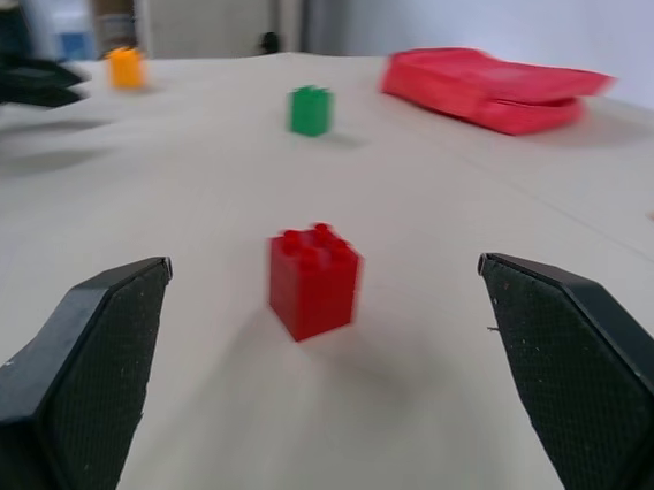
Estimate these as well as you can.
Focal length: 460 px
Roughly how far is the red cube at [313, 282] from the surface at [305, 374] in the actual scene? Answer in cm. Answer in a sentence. Between the red cube at [313, 282] and the surface at [305, 374], the distance is 3.7 cm.
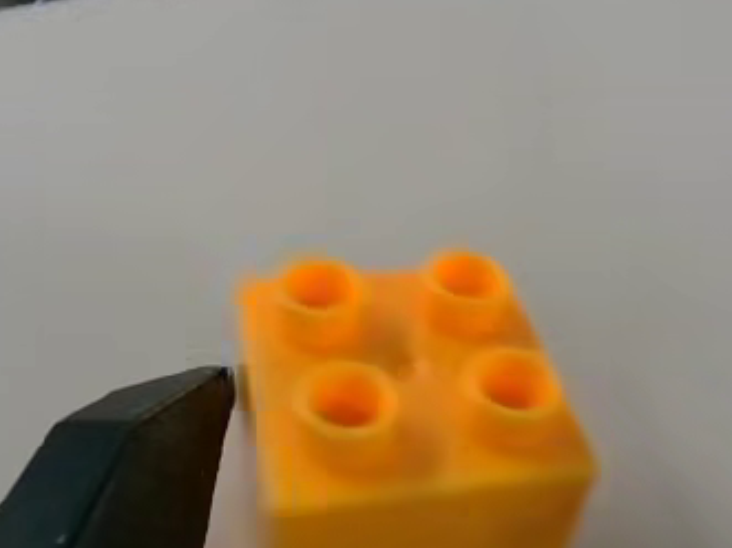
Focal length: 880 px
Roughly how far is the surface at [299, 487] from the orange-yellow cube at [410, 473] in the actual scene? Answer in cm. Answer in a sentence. Between the surface at [299, 487] and the orange-yellow cube at [410, 473], the distance is 1.1 cm.
